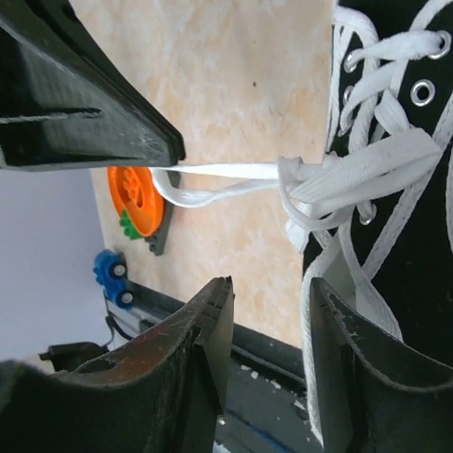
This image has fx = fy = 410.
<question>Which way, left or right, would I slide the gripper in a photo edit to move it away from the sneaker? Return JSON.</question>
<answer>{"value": "left"}</answer>
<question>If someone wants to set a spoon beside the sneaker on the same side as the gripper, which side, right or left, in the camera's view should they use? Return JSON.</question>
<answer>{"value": "left"}</answer>
